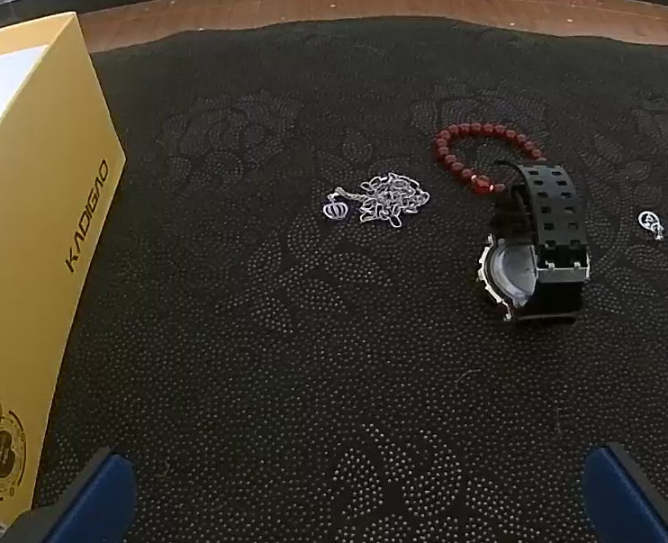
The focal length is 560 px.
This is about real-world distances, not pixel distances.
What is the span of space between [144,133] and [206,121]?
0.142ft

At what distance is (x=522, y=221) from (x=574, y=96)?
179mm

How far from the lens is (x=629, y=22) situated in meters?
1.340

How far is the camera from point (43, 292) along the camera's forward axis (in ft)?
0.744

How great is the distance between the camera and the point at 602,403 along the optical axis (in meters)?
0.224

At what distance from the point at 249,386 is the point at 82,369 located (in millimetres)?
85

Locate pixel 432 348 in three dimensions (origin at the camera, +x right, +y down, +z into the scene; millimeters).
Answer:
(45, 35, 246)

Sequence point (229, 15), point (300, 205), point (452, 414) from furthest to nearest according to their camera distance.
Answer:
point (229, 15)
point (300, 205)
point (452, 414)

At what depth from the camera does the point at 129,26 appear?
1365mm

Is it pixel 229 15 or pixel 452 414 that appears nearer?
pixel 452 414

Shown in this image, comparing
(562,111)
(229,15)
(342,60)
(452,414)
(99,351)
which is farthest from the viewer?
(229,15)

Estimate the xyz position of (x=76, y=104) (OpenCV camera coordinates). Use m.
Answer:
(-0.132, -0.086, 0.253)

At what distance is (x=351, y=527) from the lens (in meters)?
0.199

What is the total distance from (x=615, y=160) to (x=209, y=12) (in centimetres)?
133.9

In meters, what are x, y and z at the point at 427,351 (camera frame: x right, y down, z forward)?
(0.042, 0.036, 0.244)

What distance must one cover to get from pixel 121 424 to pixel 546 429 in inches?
7.37

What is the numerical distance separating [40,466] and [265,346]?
4.77 inches

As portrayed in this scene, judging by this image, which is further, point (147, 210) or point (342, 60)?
point (342, 60)

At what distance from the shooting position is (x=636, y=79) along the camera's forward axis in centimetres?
37.9

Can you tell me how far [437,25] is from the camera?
0.421 m

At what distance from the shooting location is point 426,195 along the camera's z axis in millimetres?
300

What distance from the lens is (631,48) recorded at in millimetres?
415
